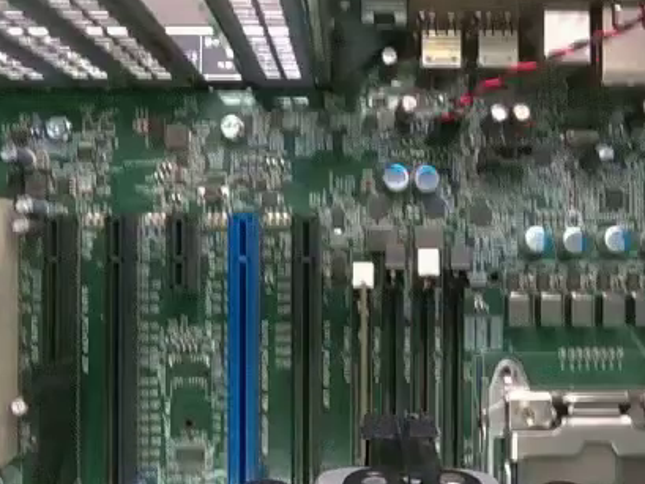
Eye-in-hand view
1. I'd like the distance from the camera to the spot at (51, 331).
20.8 cm
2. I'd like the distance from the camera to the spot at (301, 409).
20.7 cm
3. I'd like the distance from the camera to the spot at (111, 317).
20.9 cm
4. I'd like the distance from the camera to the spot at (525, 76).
20.1 cm
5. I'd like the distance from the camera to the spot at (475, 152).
20.9 cm
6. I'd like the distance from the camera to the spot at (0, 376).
20.5 cm
